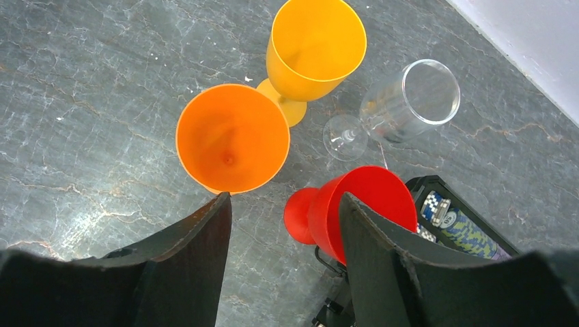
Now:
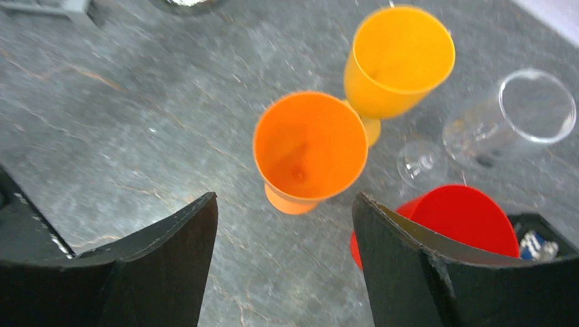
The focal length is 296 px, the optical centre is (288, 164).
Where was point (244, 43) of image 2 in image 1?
[158, 16]
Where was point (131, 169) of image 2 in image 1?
[39, 164]
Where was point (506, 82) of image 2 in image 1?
[408, 69]
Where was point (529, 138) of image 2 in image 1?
[425, 121]
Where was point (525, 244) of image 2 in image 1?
[427, 202]
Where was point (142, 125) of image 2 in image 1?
[45, 114]
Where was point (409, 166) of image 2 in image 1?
[333, 139]
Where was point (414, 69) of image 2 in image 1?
[333, 52]
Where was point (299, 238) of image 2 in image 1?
[235, 217]
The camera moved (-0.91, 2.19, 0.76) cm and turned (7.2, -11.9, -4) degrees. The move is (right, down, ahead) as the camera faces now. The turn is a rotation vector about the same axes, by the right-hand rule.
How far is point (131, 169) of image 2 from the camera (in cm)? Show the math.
Match in image 1: (39, 164)
Lens distortion: small
Without the rotation = (39, 164) rotated by (-7.2, 11.9, 4) degrees = (128, 186)
Parallax in y = 186 - 169 = 17 px
Pixels from centre = 186 - 164 = 22 px
Depth = (focal length * move down - pixels from centre * move ahead) / parallax = (296 * 2.19 - 22 * 0.76) / 17 = (648.24 - 16.72) / 17 = 631.52 / 17 = 37.1 cm
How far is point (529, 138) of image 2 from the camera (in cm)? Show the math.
Match in image 1: (425, 121)
Lens distortion: small
Without the rotation = (425, 121) rotated by (-7.2, 11.9, 4) degrees = (509, 169)
Parallax in y = 169 - 138 = 31 px
Pixels from centre = 169 - 164 = 5 px
Depth = (focal length * move down - pixels from centre * move ahead) / parallax = (296 * 2.19 - 5 * 0.76) / 31 = (648.24 - 3.8) / 31 = 644.44 / 31 = 20.8 cm
